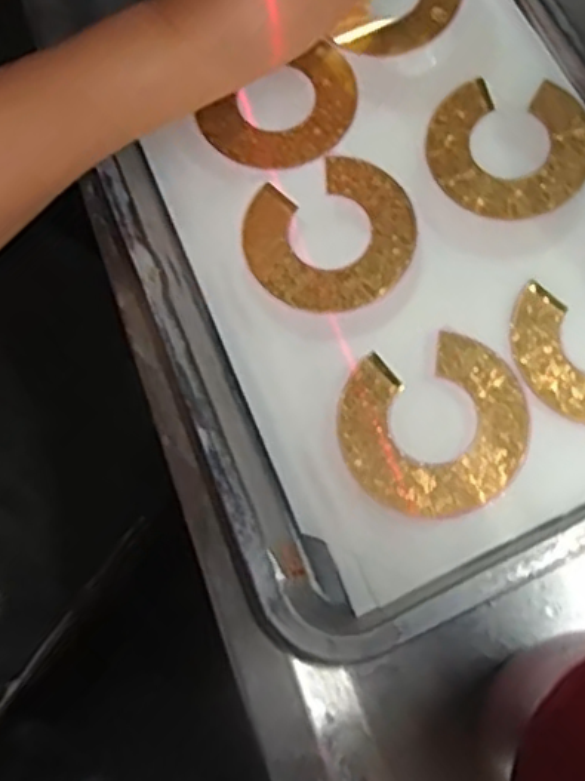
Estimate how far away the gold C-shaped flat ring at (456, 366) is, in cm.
38.0
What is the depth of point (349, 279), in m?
0.417
